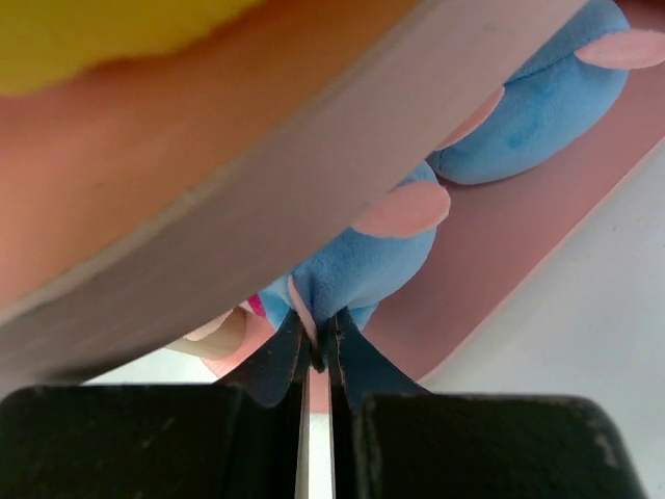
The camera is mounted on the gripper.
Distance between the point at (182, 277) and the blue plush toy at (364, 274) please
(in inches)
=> Roughly 2.6 in in a straight line.
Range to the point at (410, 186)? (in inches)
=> Roughly 4.3 in.
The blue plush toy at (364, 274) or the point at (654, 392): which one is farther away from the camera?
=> The point at (654, 392), by depth.
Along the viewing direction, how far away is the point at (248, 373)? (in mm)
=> Estimated at 82 mm.
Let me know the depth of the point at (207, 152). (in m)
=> Estimated at 0.056 m.
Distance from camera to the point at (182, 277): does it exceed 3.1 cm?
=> yep
